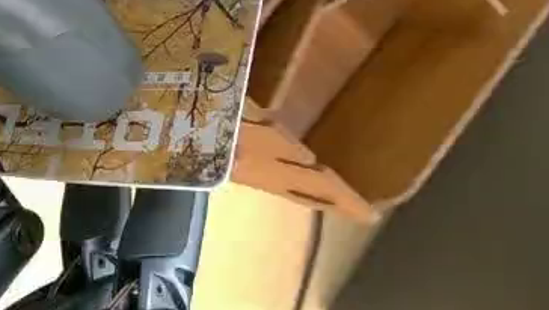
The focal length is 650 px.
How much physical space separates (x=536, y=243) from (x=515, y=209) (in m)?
0.032

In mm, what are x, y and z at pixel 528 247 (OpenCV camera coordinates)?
(138, 53, 400)

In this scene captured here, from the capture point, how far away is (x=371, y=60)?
33.1cm

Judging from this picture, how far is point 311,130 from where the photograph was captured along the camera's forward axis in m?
0.316

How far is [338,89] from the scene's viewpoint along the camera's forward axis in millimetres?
325

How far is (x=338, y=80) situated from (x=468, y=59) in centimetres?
5.6

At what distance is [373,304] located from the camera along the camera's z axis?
1.471ft

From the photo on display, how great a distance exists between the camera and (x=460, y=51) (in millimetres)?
305

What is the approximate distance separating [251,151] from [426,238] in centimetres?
22.0

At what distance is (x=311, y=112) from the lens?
315 mm

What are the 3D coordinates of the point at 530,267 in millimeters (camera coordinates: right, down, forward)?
(135, 62, 390)

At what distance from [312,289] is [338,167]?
7.62 inches

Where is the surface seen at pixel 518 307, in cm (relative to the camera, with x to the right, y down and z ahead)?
(12.5, 8.2, 37.5)

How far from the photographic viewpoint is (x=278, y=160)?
26.8 centimetres

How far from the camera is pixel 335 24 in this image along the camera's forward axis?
1.058 feet

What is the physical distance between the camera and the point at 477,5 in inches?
11.88
